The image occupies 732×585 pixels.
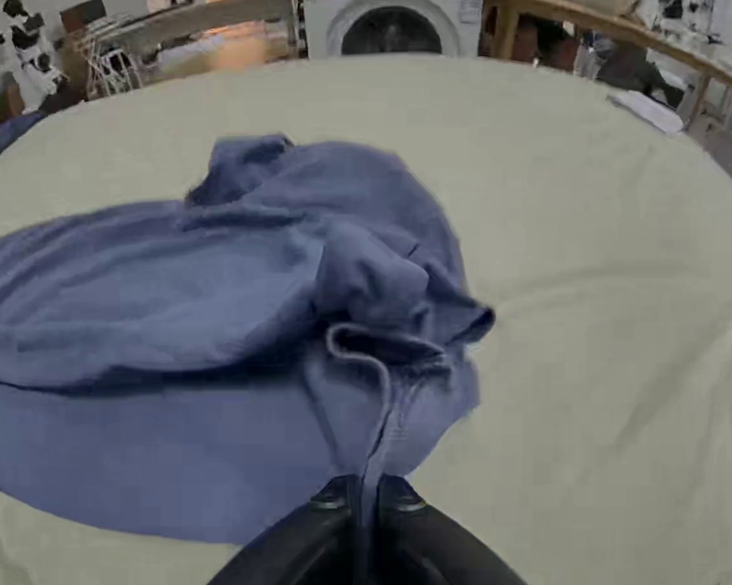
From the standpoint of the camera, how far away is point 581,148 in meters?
0.412

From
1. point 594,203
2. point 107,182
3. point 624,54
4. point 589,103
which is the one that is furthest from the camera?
point 624,54

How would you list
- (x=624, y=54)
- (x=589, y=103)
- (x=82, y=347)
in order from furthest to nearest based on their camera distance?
(x=624, y=54)
(x=589, y=103)
(x=82, y=347)

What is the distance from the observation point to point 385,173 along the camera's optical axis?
0.300 m

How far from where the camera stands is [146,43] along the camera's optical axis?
1095 millimetres

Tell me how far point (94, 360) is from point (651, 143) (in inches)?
31.05

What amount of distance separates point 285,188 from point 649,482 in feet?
1.098

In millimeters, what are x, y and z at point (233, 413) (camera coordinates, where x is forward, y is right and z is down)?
(208, -82, 74)

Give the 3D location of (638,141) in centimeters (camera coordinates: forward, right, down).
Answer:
(46.0, 44.2, -25.8)

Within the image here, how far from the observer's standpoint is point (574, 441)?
6.98 inches

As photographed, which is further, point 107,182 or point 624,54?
point 624,54

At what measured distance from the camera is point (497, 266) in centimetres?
26.4

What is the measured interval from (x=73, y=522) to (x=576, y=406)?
1.059ft

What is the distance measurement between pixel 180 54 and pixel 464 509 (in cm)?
388.2

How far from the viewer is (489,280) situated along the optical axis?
25.6 cm

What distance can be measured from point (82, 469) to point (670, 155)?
0.830m

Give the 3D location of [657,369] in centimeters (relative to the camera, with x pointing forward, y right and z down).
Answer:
(20.3, 20.8, 5.1)

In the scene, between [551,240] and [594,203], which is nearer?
[551,240]

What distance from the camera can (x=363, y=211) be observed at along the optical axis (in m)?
0.278

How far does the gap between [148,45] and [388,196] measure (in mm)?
1561

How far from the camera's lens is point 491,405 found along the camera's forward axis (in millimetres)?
195

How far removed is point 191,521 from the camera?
0.553ft

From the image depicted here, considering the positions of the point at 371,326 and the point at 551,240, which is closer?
the point at 371,326
